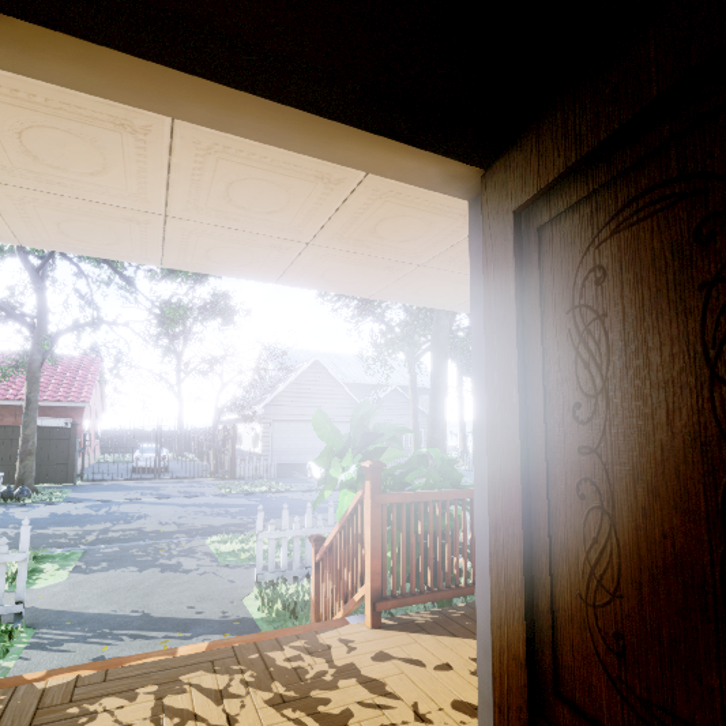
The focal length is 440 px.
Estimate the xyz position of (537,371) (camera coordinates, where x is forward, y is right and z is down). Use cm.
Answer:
(103, 40, 2)

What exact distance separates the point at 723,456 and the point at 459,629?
2950mm

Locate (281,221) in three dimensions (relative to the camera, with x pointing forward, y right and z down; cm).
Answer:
(300, -56, -95)

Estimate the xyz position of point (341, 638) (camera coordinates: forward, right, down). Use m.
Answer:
(2.83, -0.15, 1.87)

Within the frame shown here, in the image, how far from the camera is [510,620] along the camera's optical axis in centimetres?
102

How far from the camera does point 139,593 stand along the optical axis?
581 centimetres

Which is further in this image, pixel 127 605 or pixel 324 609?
pixel 127 605

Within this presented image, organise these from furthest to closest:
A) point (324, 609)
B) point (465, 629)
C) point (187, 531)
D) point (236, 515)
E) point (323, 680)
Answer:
1. point (236, 515)
2. point (187, 531)
3. point (324, 609)
4. point (465, 629)
5. point (323, 680)

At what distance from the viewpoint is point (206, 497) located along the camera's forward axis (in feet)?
51.2

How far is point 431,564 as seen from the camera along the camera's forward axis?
3284mm

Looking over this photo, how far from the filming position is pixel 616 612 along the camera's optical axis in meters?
0.79

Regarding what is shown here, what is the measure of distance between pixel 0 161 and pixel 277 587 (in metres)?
5.56

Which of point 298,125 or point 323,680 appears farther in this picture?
point 323,680

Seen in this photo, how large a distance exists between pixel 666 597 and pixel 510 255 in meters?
0.78

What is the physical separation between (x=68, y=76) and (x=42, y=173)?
1.96m

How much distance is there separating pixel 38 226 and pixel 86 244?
330 mm

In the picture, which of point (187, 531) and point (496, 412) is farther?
point (187, 531)

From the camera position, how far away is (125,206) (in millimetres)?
2780

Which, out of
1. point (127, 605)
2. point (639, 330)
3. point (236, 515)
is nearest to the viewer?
point (639, 330)

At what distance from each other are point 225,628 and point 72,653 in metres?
1.48

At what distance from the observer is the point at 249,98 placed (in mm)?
999

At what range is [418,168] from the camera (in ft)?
4.14

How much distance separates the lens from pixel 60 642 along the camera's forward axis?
4.27 meters
